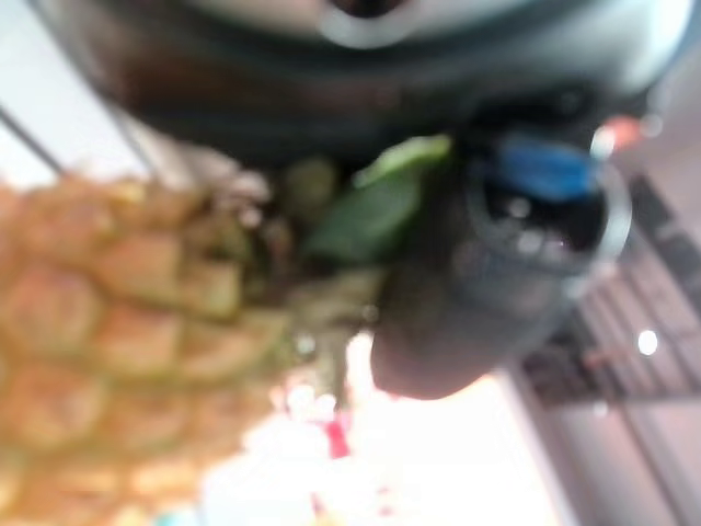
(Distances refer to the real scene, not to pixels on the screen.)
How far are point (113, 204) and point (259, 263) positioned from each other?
2.9cm

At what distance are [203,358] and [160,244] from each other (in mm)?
23

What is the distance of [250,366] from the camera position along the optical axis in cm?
7.4

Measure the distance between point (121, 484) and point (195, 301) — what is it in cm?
3.7

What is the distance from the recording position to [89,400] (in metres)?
0.056

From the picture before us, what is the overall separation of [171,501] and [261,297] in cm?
4.7

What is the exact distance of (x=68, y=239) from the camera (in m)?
0.059

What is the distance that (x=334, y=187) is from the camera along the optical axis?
6.7cm

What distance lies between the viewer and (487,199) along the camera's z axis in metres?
0.056

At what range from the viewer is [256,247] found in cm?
7.5

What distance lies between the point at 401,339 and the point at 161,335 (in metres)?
0.046

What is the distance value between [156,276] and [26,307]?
0.73 inches

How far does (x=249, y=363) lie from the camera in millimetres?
73

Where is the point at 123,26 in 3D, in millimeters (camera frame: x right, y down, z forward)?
(-30, -31, 41)

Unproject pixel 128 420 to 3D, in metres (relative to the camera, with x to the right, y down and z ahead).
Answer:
(-0.043, 0.026, 0.060)

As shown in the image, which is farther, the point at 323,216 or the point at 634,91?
the point at 323,216

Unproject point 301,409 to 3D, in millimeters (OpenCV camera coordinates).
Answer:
(-16, 34, 84)

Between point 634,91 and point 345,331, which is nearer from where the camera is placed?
point 634,91

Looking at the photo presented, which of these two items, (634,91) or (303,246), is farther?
(303,246)

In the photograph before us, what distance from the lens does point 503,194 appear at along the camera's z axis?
0.055 m

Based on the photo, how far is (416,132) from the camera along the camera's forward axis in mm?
54
